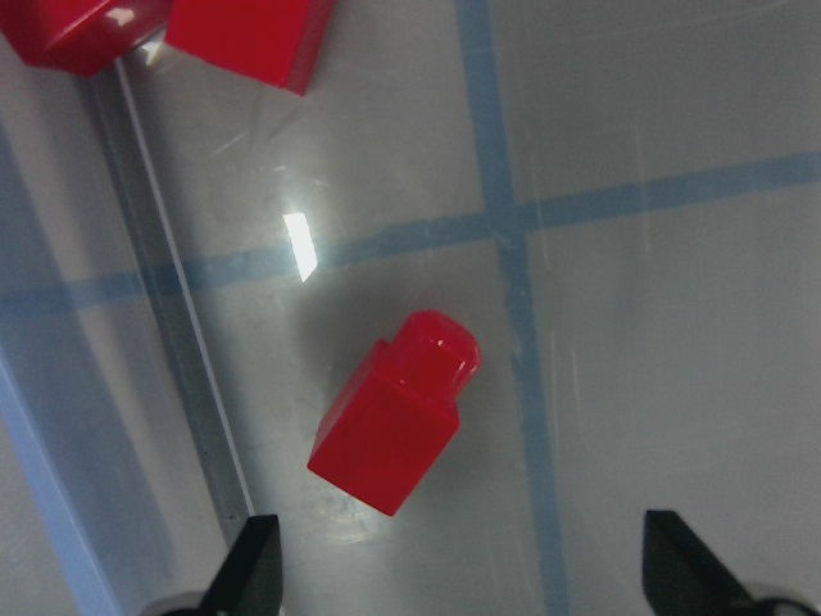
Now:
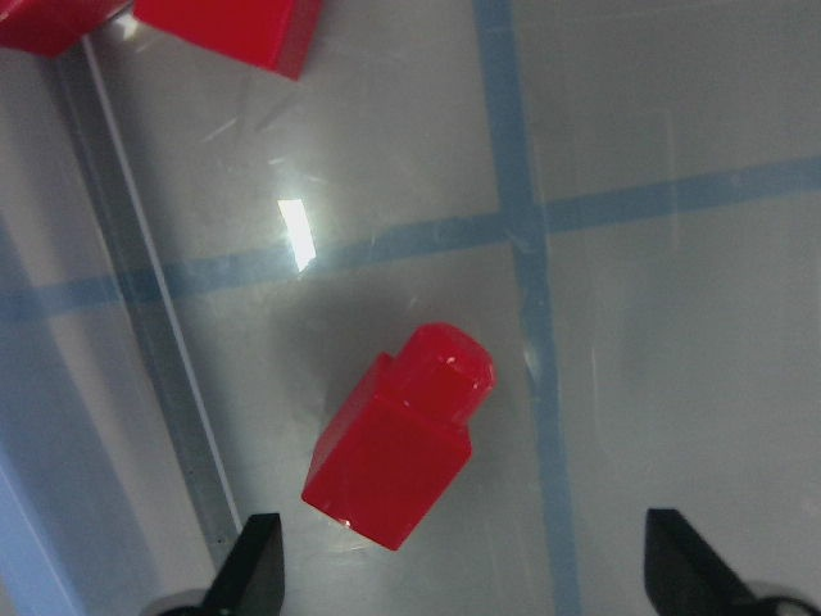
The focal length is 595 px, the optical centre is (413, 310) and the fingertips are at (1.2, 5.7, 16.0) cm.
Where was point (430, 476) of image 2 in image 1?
[422, 446]
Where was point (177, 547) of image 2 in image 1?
[193, 522]
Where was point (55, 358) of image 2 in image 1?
[84, 347]
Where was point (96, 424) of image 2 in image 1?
[121, 405]
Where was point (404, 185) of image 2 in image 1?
[398, 188]
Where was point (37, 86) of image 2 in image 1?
[75, 102]
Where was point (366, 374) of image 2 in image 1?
[364, 358]
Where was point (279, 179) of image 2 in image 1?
[286, 183]
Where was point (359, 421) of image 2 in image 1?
[359, 398]
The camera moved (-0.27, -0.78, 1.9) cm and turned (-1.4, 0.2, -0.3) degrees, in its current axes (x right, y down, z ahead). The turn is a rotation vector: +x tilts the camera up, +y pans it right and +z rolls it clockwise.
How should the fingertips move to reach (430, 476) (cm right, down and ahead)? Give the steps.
Match in image 1: (422, 446)
Lens distortion: small
With the camera's turn undone = (422, 446) rotated by (1.4, -0.2, 0.3) degrees = (419, 431)
Disparity in y = 431 - 476 = -45 px
Pixels from centre = 431 - 310 = 121 px
Depth = (focal length * move down - pixels from centre * move ahead) / disparity = (595 * (-0.78) - 121 * 1.9) / (-45) = (-464.1 - 229.9) / (-45) = -694 / (-45) = 15.4 cm
Right of the camera = (x - centre x) * depth / focal length = (430 - 413) * 15.4 / 595 = 0.4 cm
Down from the camera = (y - centre y) * depth / focal length = (476 - 310) * 15.4 / 595 = 4.3 cm
Offset = (right, down, depth) - fingertips = (0.4, 4.3, 15.4) - (1.2, 5.7, 16.0) = (-0.8, -1.4, -0.6) cm
Between the fingers? maybe
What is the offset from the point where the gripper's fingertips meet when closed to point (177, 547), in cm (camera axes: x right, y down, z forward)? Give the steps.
Match in image 1: (193, 522)
Lens distortion: small
With the camera's turn undone = (193, 522) rotated by (1.4, -0.2, 0.3) degrees = (191, 505)
Disparity in y = 505 - 547 = -42 px
Pixels from centre = 505 - 310 = 195 px
Depth = (focal length * move down - pixels from centre * move ahead) / disparity = (595 * (-0.78) - 195 * 1.9) / (-42) = (-464.1 - 370.5) / (-42) = -834.6 / (-42) = 19.9 cm
Right of the camera = (x - centre x) * depth / focal length = (177 - 413) * 19.9 / 595 = -7.9 cm
Down from the camera = (y - centre y) * depth / focal length = (547 - 310) * 19.9 / 595 = 7.9 cm
Offset = (right, down, depth) - fingertips = (-7.9, 7.9, 19.9) - (1.2, 5.7, 16.0) = (-9.1, 2.2, 3.9) cm
Between the fingers? no
